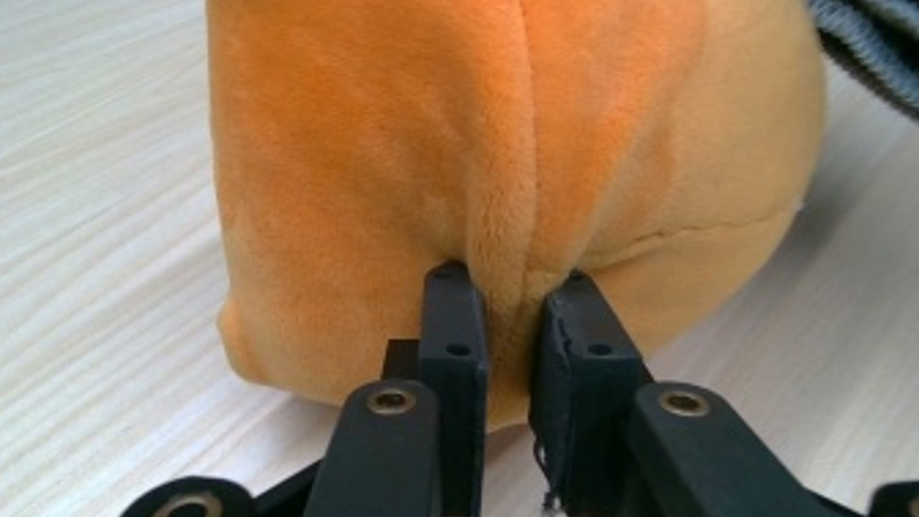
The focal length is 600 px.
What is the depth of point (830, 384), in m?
0.161
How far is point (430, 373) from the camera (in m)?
0.076
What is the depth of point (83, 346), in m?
0.171
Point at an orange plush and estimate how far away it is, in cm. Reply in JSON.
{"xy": [531, 116], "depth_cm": 8.3}
